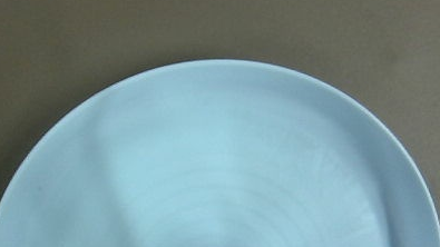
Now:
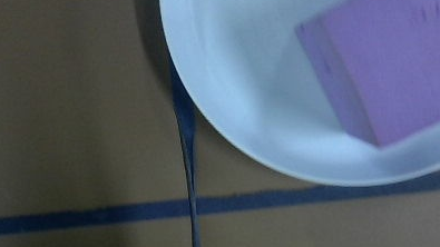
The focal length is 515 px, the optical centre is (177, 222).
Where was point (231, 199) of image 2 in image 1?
out of view
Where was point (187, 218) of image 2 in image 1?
out of view
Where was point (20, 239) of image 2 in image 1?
out of view
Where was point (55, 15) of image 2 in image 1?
out of view
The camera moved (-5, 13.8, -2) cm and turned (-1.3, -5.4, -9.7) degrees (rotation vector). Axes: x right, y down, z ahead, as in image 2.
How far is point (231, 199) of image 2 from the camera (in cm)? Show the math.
In image 1: out of view, so can't triangulate
Depth: about 27.6 cm
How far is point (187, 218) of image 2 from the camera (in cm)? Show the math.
In image 1: out of view, so can't triangulate
Depth: about 28.0 cm
